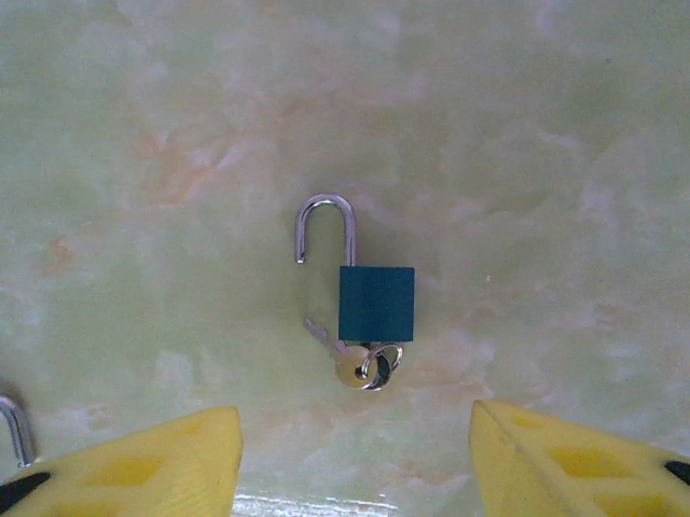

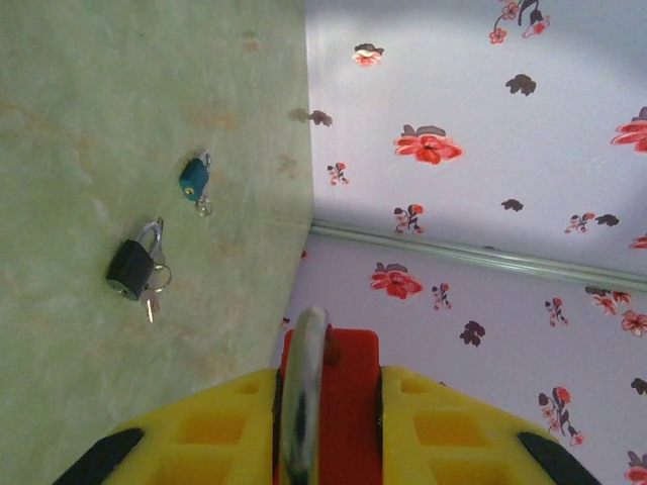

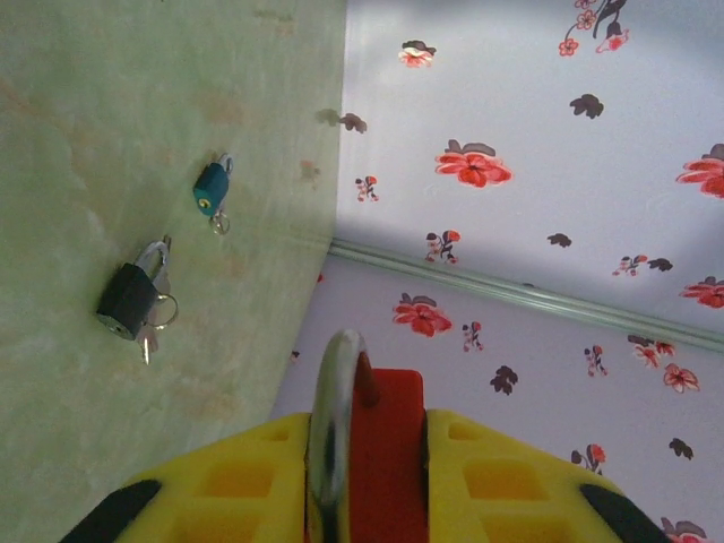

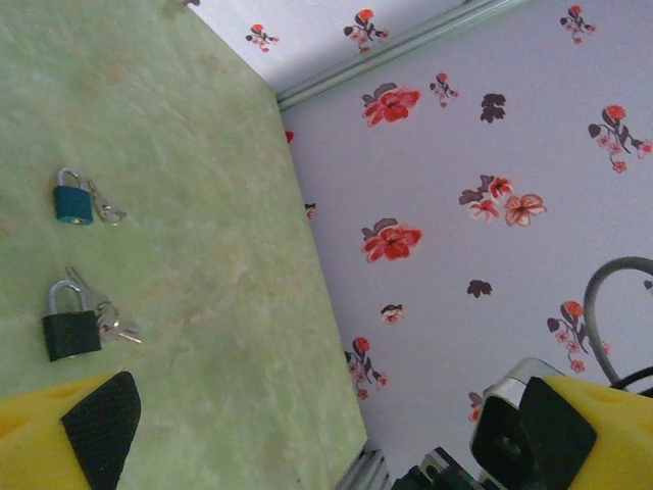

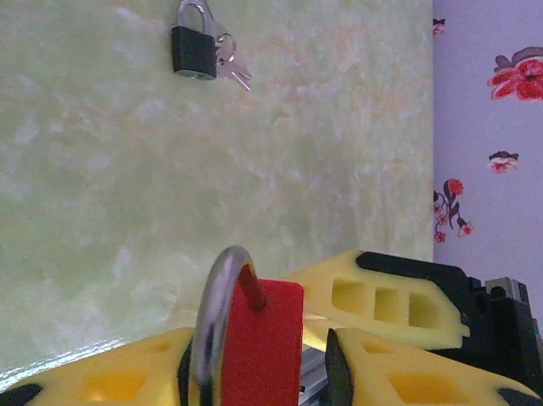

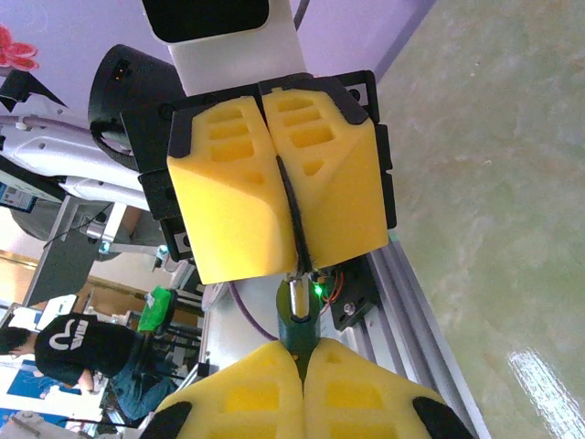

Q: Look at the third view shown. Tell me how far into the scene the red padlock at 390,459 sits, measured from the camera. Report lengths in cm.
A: about 8.2 centimeters
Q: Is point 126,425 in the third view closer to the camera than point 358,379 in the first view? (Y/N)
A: N
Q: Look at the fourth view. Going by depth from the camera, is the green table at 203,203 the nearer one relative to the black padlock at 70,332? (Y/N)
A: N
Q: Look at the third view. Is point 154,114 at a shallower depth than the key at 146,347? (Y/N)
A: Y
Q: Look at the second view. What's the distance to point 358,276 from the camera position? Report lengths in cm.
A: about 90.2 centimeters
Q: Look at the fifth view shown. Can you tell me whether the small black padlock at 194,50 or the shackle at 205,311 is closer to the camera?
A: the shackle
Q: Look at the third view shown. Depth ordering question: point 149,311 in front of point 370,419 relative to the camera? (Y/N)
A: N
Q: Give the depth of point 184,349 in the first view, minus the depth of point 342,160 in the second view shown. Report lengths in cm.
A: -63.2 centimeters
